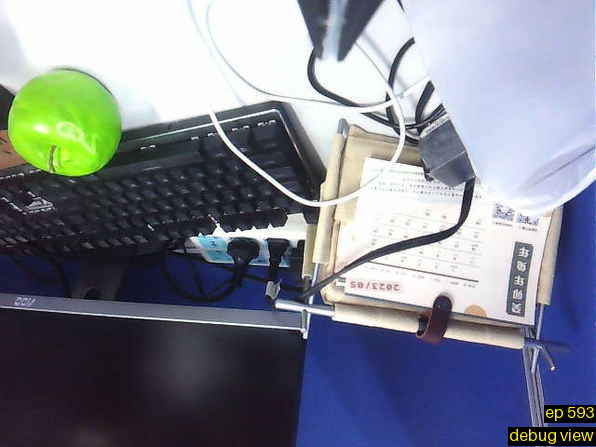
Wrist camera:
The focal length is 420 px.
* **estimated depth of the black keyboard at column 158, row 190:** 41.2 cm.
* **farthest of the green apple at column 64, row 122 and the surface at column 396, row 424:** The surface at column 396, row 424.
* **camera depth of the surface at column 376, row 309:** 34.0 cm.
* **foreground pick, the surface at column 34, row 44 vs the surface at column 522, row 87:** The surface at column 522, row 87.
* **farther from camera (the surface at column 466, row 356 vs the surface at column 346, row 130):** The surface at column 466, row 356.
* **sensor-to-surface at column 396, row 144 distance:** 35.3 cm.
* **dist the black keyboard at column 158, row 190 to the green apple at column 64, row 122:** 11.5 cm.
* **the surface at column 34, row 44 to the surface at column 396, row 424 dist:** 50.0 cm.
